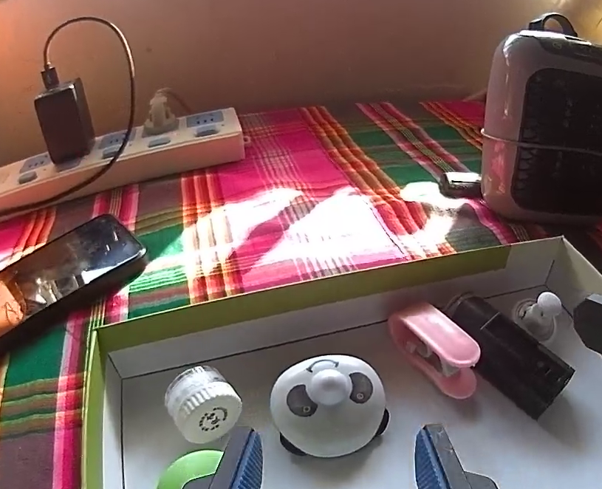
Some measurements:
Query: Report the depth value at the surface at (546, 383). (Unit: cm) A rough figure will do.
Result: 16 cm
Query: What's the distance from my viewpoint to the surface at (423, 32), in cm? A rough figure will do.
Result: 49 cm
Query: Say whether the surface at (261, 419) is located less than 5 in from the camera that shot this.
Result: nope
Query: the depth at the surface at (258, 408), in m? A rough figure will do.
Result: 0.18 m
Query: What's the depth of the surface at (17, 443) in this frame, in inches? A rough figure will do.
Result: 7 in
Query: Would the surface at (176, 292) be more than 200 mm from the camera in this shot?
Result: yep
